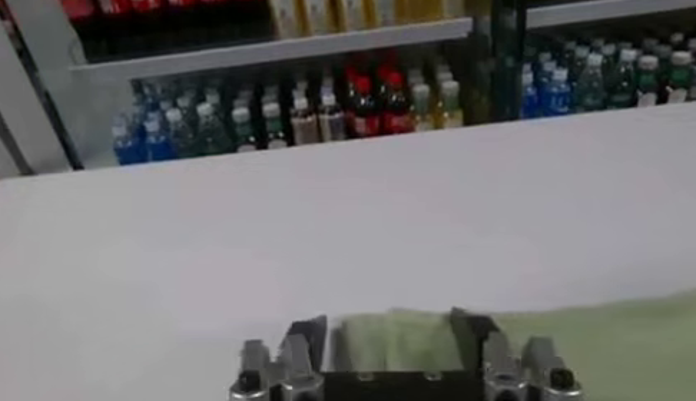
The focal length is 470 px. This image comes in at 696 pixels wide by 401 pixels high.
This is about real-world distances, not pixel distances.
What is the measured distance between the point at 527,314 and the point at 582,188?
0.415 ft

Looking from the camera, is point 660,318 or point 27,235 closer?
point 660,318

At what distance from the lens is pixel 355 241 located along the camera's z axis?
0.299 meters

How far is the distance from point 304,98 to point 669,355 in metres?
1.016

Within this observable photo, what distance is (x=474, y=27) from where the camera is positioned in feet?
3.356

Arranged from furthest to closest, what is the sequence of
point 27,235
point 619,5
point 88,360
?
1. point 619,5
2. point 27,235
3. point 88,360

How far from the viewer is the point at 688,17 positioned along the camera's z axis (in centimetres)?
125.7

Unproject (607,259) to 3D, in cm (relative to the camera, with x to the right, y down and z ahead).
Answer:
(14.8, 3.4, 26.0)

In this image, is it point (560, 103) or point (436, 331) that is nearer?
point (436, 331)

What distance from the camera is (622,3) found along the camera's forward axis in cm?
100.2

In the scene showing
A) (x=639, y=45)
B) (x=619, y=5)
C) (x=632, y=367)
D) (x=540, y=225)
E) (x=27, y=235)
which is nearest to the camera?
(x=632, y=367)

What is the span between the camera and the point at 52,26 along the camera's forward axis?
1.035 meters

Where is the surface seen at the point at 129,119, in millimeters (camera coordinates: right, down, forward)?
(-541, -200, 1187)

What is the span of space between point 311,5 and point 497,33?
39.6 cm

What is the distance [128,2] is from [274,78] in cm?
38.2

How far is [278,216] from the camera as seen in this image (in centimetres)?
33.2

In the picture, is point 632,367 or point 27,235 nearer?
point 632,367

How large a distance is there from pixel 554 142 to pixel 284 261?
0.233 meters

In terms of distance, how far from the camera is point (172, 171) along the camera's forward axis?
402mm

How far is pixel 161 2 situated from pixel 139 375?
0.966m

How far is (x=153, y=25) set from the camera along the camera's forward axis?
103.2 cm

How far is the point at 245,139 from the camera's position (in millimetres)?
1147

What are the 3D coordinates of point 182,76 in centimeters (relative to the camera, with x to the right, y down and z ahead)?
(-44.6, -33.3, 129.2)
